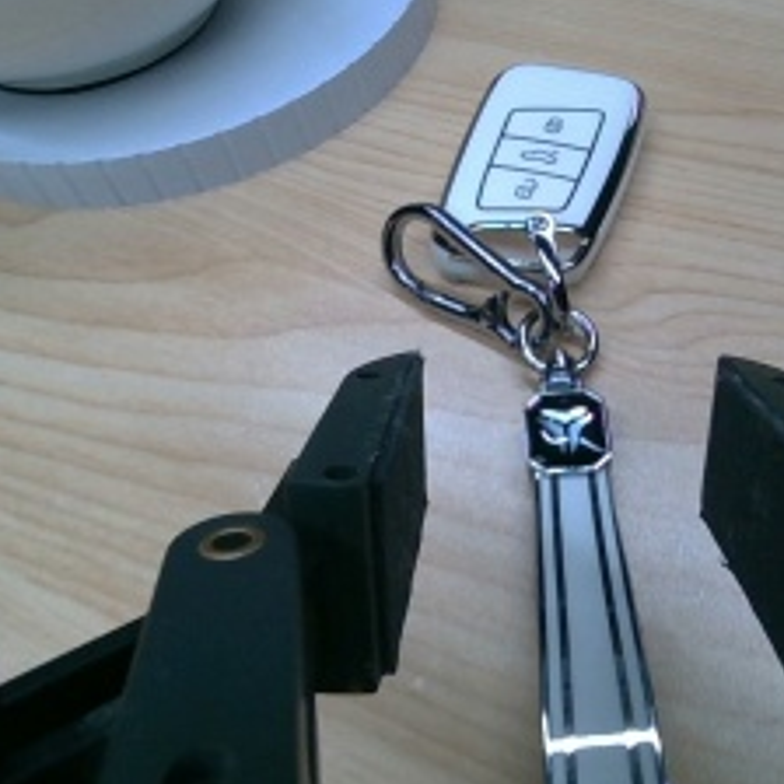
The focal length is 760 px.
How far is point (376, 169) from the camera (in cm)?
20.0
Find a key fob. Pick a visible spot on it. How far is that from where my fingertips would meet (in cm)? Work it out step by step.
Where the fingertips would meet: at (566, 435), depth ≈ 11.2 cm
Key fob: at (547, 159), depth ≈ 17.6 cm
Ahead = object depth - fingertip depth = 17.6 - 11.2 = 6.4 cm
Right of the fingertips ≈ 0.1 cm
Down from the fingertips ≈ -6.0 cm
Total distance = √(ahead² + right² + down²) = √(6.4² + 0.1² + (-6.0)²) = 8.8 cm
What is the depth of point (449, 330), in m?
0.171
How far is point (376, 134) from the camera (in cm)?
20.7
